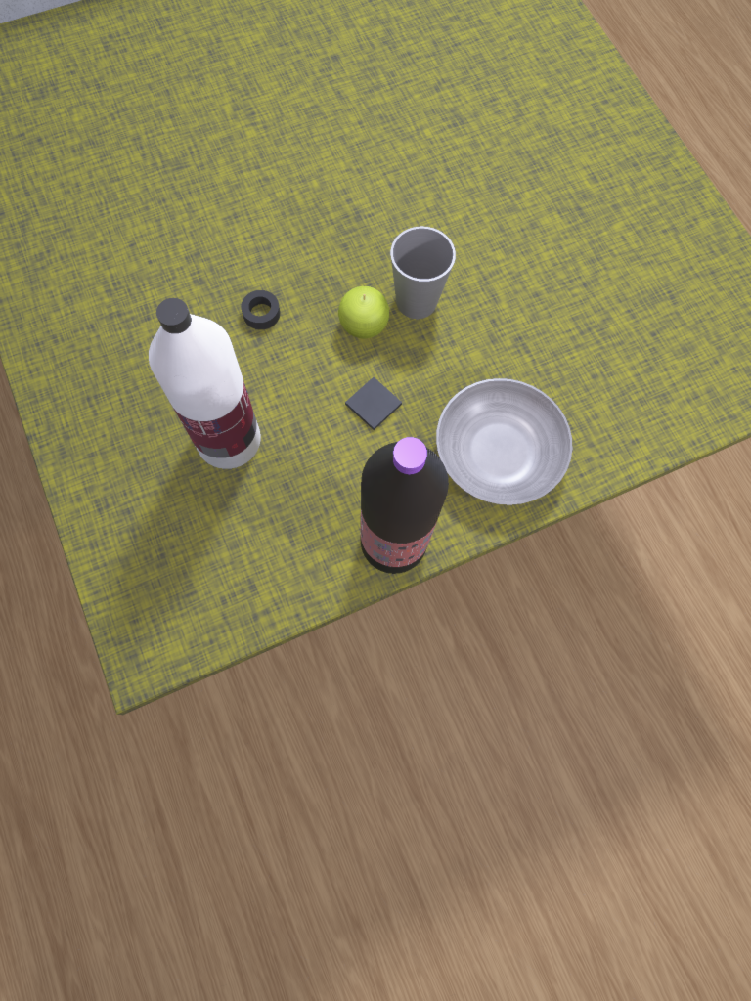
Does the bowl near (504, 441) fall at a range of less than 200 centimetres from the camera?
Yes.
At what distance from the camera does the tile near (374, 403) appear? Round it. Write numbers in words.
Ninety-nine centimetres.
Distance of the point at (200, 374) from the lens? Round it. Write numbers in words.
Seventy-three centimetres.
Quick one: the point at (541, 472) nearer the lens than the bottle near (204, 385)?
No.
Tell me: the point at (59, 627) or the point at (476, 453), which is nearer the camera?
The point at (476, 453).
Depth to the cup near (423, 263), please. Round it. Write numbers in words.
One hundred two centimetres.
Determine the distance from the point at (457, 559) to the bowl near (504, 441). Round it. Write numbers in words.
Eighteen centimetres.
